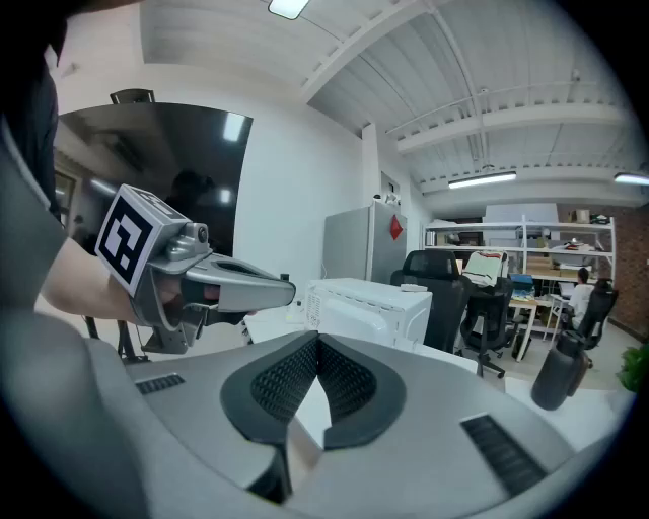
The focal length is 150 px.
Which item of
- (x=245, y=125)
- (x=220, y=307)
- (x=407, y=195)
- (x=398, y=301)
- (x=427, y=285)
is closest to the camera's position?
(x=220, y=307)

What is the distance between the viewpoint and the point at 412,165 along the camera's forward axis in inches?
92.03

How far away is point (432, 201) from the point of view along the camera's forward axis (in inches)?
116.52

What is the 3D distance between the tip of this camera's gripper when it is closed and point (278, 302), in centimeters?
5.0

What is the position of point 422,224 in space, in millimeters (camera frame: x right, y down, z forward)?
(2175, -717, 2949)

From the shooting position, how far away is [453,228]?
2504 millimetres

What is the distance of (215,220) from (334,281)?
547 mm

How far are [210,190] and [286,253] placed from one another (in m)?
0.778

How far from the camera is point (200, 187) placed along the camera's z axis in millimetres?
423

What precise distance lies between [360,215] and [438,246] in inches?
101.16

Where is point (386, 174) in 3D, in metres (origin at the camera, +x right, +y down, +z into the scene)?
(0.780, -0.999, 1.639)

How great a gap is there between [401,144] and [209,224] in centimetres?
253.7

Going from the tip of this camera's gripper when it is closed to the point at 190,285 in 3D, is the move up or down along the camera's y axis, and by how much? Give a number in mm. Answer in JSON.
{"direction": "up", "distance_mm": 31}

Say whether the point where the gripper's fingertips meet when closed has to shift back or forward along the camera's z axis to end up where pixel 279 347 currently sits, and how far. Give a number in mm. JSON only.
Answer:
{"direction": "back", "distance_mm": 26}

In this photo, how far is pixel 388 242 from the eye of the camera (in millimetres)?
1055

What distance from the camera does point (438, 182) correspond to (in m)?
2.607

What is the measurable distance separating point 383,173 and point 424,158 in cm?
132.4

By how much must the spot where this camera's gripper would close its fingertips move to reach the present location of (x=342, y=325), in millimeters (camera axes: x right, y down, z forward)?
(74, 176, 377)

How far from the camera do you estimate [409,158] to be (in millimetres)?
2161

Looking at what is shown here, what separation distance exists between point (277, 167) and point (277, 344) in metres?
1.314

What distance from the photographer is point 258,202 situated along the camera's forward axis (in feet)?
3.384

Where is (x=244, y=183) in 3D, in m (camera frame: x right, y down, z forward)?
(-0.551, -0.525, 0.964)

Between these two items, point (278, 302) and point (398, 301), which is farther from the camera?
point (398, 301)

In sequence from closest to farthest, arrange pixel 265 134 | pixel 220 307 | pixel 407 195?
pixel 220 307 < pixel 265 134 < pixel 407 195

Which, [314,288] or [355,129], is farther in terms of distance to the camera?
[355,129]

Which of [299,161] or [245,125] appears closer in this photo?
[245,125]

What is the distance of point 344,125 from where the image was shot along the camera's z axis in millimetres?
1512
